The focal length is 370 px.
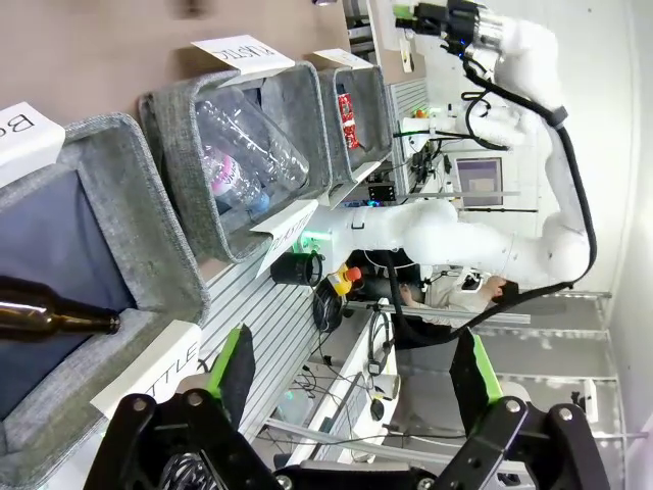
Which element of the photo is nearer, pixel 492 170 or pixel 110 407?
pixel 110 407

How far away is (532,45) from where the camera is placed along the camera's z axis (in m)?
0.558

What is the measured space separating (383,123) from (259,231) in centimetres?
53.7

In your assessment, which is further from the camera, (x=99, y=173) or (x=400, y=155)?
(x=400, y=155)

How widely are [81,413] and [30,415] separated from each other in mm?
64

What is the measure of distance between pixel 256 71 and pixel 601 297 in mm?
4196

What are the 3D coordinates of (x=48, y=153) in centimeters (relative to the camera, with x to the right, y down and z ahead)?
(-22.1, -7.7, 22.8)

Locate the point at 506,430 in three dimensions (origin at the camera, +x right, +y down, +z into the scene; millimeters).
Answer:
(48, 48, 83)

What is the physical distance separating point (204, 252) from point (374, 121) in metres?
0.619

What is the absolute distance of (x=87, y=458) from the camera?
0.348m

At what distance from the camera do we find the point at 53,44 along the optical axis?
263 millimetres

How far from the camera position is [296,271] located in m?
0.872

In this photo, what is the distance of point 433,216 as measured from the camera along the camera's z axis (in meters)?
0.822

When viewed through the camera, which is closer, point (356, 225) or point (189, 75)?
point (189, 75)

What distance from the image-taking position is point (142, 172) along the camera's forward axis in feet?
1.008

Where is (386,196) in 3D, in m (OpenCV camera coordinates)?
(0.339, -0.307, 2.076)

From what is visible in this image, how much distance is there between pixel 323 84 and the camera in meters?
0.619

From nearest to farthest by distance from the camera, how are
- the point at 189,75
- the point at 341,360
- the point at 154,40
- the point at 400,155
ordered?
the point at 154,40 < the point at 189,75 < the point at 341,360 < the point at 400,155

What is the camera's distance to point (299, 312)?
39.51 inches

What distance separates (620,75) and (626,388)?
9.111 feet

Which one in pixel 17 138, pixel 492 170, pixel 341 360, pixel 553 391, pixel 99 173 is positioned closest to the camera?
pixel 17 138

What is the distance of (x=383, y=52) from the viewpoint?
1644 mm

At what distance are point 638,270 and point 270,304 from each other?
3408mm
